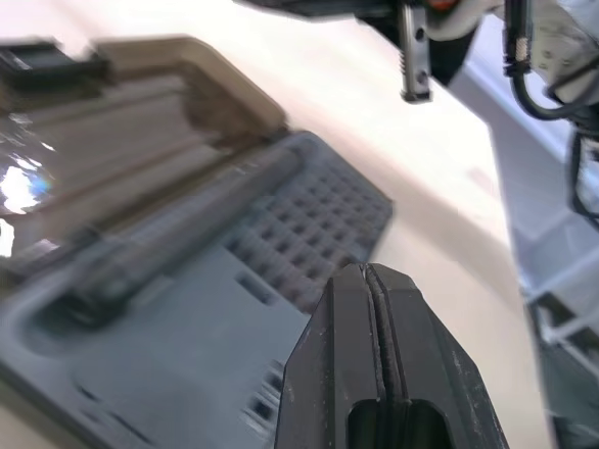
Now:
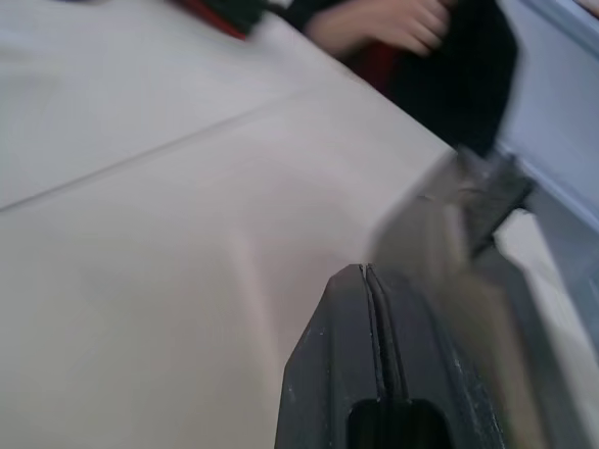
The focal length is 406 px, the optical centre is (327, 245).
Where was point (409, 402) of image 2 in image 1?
on the gripper
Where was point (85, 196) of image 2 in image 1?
out of view
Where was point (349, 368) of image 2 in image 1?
on the gripper
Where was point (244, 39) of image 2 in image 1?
out of view
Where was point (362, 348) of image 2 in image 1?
on the gripper
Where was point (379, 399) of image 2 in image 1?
on the gripper
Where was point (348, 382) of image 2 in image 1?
on the gripper
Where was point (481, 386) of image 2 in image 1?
on the gripper
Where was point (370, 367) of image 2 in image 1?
on the gripper
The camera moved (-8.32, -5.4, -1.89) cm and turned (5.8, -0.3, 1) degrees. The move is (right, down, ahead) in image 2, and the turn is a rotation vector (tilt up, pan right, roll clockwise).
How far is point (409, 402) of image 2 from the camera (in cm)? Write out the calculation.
In image 1: it moves with the camera, so can't triangulate
Depth ≈ 5.7 cm
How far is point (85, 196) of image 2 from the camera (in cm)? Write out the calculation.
In image 1: out of view, so can't triangulate
Depth ≈ 17.8 cm
